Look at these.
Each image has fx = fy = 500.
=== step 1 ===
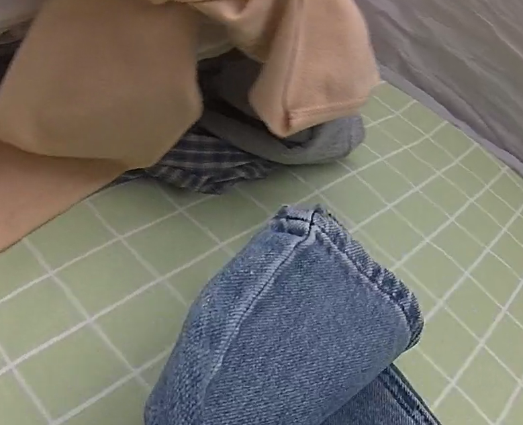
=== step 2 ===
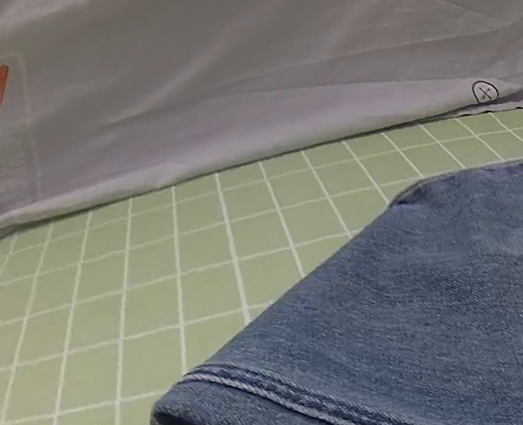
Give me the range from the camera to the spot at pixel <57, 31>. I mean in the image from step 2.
15.3 inches
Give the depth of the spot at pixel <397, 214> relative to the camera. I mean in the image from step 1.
15.1 inches
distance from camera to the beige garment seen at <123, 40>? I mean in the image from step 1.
9.8 inches
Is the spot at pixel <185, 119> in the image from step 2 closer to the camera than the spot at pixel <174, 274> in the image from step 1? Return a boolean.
False
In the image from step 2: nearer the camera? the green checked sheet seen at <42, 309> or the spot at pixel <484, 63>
The green checked sheet seen at <42, 309>
